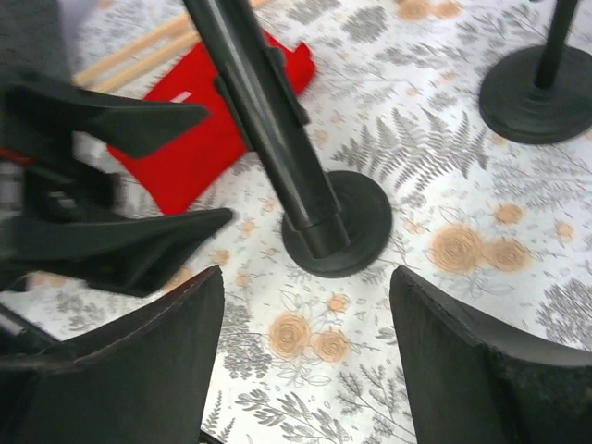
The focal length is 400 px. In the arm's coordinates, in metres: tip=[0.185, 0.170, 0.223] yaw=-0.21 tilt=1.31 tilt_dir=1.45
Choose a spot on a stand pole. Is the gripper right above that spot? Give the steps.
Stand pole: at (550, 67)
Spot straight below the gripper: (390, 349)
Offset right in the image ≈ 0.167 m
Offset up in the image ≈ 0.226 m
Image right, in the arm's axes = (cos(yaw), sin(yaw)) = (cos(-0.21), sin(-0.21)) = (0.978, -0.208)
Image up, in the arm's axes = (-sin(yaw), cos(yaw)) = (0.208, 0.978)
Move = offset right × image right + offset up × image up = 0.167 × (0.978, -0.208) + 0.226 × (0.208, 0.978) = (0.210, 0.186) m
Goal = tip + move = (0.185, 0.170) + (0.210, 0.186) = (0.395, 0.356) m
Distance to move = √(0.210² + 0.186²) = 0.281 m
Lined up (within 0.02 m)? 0.281 ≥ 0.02, so no
